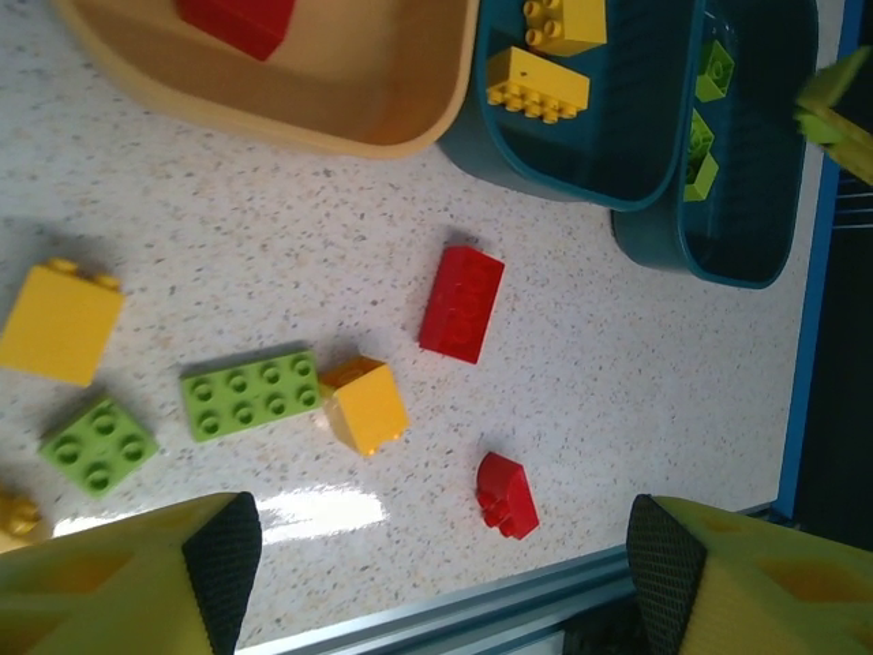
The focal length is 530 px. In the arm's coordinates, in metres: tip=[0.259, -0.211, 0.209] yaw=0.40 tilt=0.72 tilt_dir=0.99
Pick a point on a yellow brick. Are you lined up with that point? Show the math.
Yellow brick: pixel (64, 313)
Going straight down, the gripper lands at: (204, 364)
Error right in the image ~ -0.054 m
Error up in the image ~ 0.029 m
Image right, in the arm's axes = (cos(yaw), sin(yaw)) = (cos(0.40), sin(0.40)) = (0.921, 0.389)
Image up, in the arm's axes = (-sin(yaw), cos(yaw)) = (-0.389, 0.921)
Move = error right * image right + error up * image up = -0.054 * (0.921, 0.389) + 0.029 * (-0.389, 0.921) = (-0.061, 0.006) m
Target = tip + move = (0.259, -0.211) + (-0.061, 0.006) = (0.198, -0.205) m
Distance to move = sqrt((-0.061)**2 + 0.006**2) = 0.061 m
Lined up (within 0.02 m)? 0.061 >= 0.02, so no
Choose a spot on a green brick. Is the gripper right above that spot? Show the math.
Green brick: pixel (235, 399)
Going straight down, the gripper lands at: (204, 364)
Error right in the image ~ 0.012 m
Error up in the image ~ -0.016 m
Image right, in the arm's axes = (cos(yaw), sin(yaw)) = (cos(0.40), sin(0.40)) = (0.921, 0.389)
Image up, in the arm's axes = (-sin(yaw), cos(yaw)) = (-0.389, 0.921)
Move = error right * image right + error up * image up = 0.012 * (0.921, 0.389) + (-0.016) * (-0.389, 0.921) = (0.017, -0.010) m
Target = tip + move = (0.259, -0.211) + (0.017, -0.010) = (0.276, -0.221) m
Distance to move = sqrt(0.017**2 + (-0.010)**2) = 0.01972 m
Lined up (within 0.02 m)? 0.01972 < 0.02, so yes
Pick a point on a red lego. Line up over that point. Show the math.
Red lego: pixel (468, 276)
Going straight down, the gripper lands at: (204, 364)
Error right in the image ~ 0.140 m
Error up in the image ~ 0.042 m
Image right, in the arm's axes = (cos(yaw), sin(yaw)) = (cos(0.40), sin(0.40)) = (0.921, 0.389)
Image up, in the arm's axes = (-sin(yaw), cos(yaw)) = (-0.389, 0.921)
Move = error right * image right + error up * image up = 0.140 * (0.921, 0.389) + 0.042 * (-0.389, 0.921) = (0.113, 0.093) m
Target = tip + move = (0.259, -0.211) + (0.113, 0.093) = (0.372, -0.118) m
Distance to move = sqrt(0.113**2 + 0.093**2) = 0.146 m
Lined up before moving (within 0.02 m)? 0.146 >= 0.02, so no
